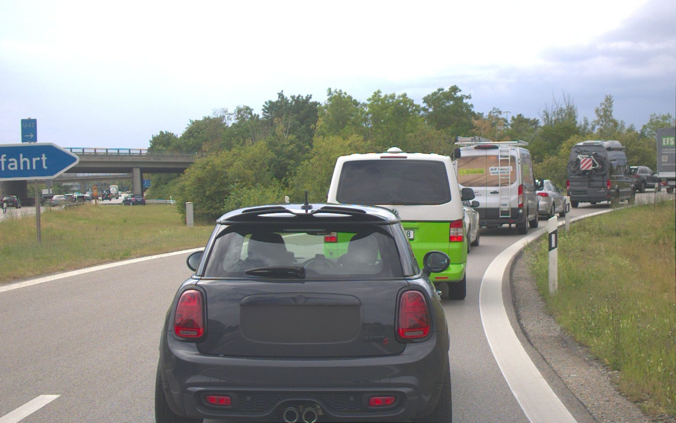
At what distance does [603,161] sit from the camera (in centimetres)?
5113

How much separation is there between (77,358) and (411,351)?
491 centimetres

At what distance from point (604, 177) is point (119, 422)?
45.8 m

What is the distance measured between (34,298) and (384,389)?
10.4 metres

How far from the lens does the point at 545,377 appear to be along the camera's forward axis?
970 centimetres

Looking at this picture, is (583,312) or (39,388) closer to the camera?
(39,388)

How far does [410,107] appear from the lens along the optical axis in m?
78.1

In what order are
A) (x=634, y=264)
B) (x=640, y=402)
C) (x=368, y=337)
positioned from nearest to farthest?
(x=368, y=337) < (x=640, y=402) < (x=634, y=264)

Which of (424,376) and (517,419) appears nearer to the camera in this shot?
(424,376)

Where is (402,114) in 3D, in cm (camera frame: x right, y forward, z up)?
(421, 7636, 581)

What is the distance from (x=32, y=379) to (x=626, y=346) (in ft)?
16.6

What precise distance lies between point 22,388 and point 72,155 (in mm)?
24107

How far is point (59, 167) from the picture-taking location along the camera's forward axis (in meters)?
32.6

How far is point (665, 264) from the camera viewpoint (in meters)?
24.0

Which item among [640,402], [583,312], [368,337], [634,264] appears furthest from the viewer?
[634,264]

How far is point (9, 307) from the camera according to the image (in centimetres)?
1504

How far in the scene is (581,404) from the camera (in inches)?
337

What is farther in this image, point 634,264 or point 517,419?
point 634,264

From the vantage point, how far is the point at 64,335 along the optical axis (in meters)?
12.4

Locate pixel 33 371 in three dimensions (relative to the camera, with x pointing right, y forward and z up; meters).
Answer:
(-2.52, 10.04, -1.35)

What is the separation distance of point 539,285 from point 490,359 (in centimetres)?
822

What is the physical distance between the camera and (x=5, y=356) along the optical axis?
11002 millimetres

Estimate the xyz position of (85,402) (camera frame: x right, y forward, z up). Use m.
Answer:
(-1.79, 8.61, -1.39)
